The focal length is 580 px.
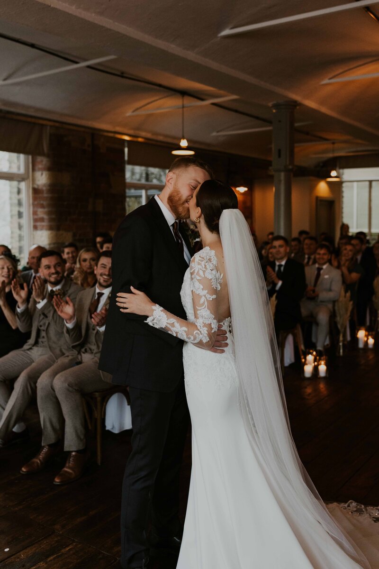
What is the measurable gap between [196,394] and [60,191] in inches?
294

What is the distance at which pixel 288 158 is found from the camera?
815 centimetres

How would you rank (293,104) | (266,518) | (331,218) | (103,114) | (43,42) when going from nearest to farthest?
1. (266,518)
2. (43,42)
3. (293,104)
4. (103,114)
5. (331,218)

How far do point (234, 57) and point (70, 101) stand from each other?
11.1 feet

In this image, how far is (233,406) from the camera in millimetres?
2373

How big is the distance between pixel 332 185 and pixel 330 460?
14.4 meters

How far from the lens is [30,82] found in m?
7.50

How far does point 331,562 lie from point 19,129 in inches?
304

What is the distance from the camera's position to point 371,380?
18.9 feet

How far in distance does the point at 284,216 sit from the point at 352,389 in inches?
139

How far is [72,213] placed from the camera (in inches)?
372

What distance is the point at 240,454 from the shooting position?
233cm

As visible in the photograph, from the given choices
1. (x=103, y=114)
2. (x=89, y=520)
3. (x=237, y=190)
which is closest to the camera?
(x=89, y=520)

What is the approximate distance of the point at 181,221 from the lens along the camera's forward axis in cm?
274

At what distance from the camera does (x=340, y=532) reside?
7.71 ft

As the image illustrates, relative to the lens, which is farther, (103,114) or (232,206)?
(103,114)

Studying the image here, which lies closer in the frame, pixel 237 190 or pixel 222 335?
pixel 222 335

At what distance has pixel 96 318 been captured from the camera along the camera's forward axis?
378 cm

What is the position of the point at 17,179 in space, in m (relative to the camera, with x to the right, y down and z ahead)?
(-2.70, -1.65, 9.06)

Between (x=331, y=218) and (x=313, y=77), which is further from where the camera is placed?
(x=331, y=218)

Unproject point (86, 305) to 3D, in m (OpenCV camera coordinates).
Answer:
(-0.73, 0.15, 4.11)

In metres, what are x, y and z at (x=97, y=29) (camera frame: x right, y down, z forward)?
(-0.72, -2.00, 4.51)

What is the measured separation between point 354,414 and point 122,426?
187 cm
